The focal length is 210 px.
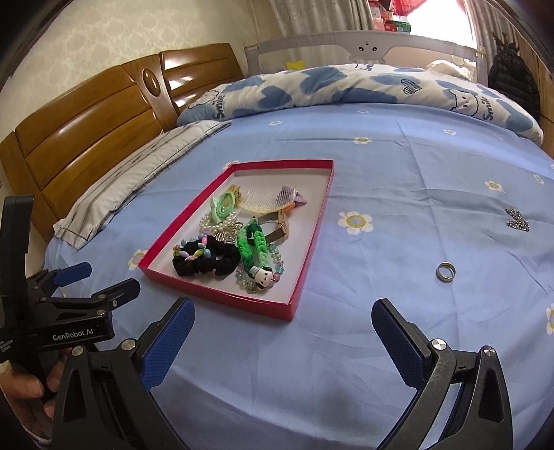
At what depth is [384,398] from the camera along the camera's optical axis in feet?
0.361

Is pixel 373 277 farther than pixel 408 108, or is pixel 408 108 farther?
pixel 408 108

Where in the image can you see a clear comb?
(263, 201)

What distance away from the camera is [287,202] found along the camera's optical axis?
306 mm

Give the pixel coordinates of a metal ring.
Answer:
(445, 272)

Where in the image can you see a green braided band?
[258,246]

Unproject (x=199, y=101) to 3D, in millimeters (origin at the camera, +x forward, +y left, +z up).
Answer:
(867, 422, 699)

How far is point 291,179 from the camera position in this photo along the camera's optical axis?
1.236ft

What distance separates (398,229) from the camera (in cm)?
24.2

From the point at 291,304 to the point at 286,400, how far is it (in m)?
0.081

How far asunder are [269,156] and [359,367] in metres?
0.449

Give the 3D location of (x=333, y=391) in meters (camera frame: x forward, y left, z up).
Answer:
(0.126, -0.039, -0.116)

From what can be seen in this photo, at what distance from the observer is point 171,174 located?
0.546 meters

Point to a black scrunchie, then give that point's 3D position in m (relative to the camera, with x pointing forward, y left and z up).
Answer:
(204, 261), at (0.230, 0.087, -0.027)

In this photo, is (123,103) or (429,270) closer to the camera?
(429,270)

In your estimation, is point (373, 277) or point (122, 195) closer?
point (373, 277)

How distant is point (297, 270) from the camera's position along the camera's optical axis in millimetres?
225

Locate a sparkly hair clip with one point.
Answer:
(518,220)

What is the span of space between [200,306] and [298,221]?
165 mm

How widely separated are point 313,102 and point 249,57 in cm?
113.1

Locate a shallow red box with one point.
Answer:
[313, 239]

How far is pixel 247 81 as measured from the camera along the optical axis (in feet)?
2.830

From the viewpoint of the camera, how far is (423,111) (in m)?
0.583
